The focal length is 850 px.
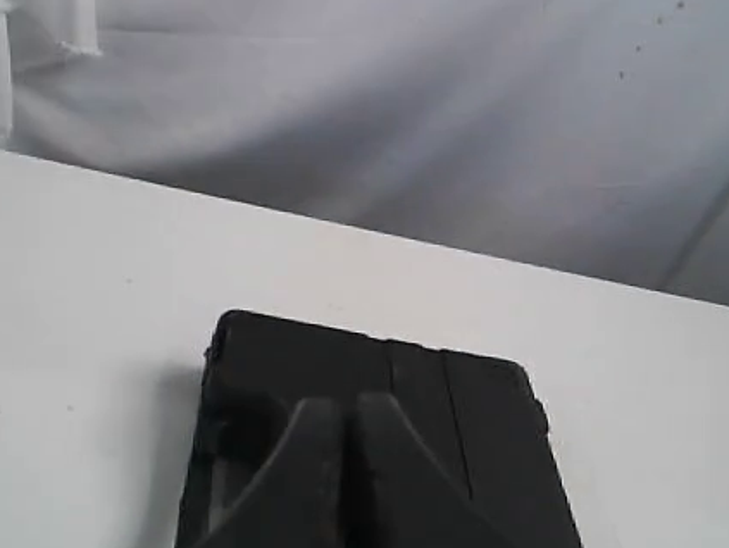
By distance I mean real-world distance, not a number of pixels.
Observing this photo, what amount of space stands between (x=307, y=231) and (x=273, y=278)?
0.09 m

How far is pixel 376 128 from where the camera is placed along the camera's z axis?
3.091 feet

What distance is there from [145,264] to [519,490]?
1.084ft

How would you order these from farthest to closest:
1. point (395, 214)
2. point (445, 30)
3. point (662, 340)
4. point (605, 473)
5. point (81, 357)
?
point (395, 214)
point (445, 30)
point (662, 340)
point (605, 473)
point (81, 357)

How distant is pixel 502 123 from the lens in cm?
94.4

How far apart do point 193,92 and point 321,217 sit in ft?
0.67

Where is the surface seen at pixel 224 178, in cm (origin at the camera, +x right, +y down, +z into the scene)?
(-16.0, -11.0, 96.8)

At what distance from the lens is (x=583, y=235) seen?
40.09 inches

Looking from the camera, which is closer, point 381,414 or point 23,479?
point 381,414

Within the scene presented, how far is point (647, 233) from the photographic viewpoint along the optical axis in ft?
3.33

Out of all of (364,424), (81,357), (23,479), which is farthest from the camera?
(81,357)

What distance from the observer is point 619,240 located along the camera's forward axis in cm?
102.2

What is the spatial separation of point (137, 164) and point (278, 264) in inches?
14.06

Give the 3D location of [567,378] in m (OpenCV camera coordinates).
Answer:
(0.159, 0.081, 0.670)

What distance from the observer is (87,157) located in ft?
3.18

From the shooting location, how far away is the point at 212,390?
0.49 metres

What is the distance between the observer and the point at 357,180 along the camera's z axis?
0.97 m

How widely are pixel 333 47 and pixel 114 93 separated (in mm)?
250

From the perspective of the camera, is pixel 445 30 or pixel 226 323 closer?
pixel 226 323

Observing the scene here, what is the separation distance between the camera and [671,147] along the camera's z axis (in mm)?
961

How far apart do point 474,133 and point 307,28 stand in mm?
217

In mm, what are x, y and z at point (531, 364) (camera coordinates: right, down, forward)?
(131, 71, 672)
